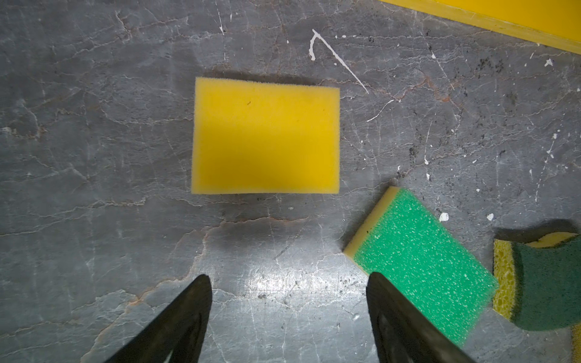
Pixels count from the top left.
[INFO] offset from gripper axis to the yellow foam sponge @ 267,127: Left 1 centimeter, up 5 centimeters.
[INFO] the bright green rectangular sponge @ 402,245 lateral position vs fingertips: Right 9 centimeters.
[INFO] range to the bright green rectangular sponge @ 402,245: 16 centimeters.
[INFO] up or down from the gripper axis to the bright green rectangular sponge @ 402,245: The gripper should go down.
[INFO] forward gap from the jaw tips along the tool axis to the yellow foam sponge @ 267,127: 7 centimeters.
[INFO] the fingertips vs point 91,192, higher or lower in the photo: Lower.
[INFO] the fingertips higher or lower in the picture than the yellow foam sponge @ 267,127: Lower.
